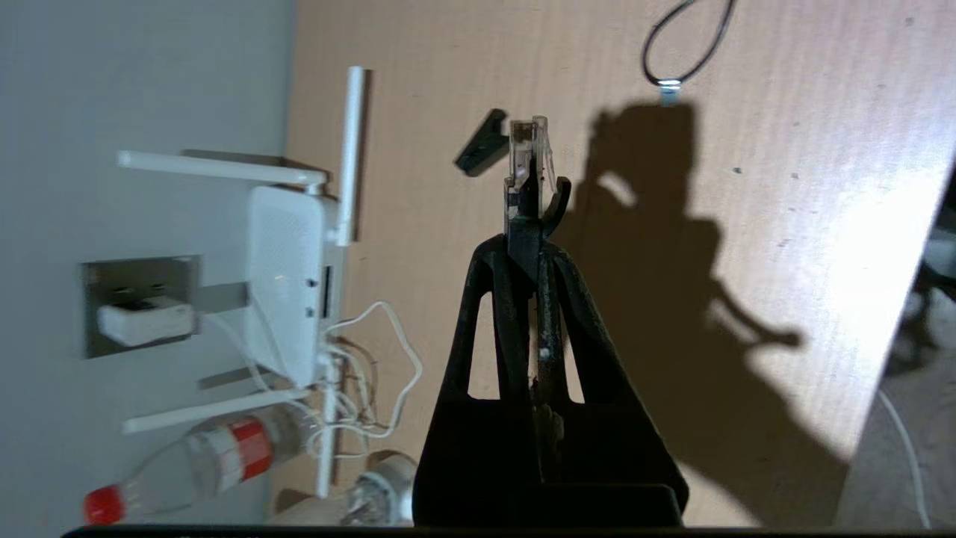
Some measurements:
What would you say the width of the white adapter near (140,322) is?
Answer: ~4 cm
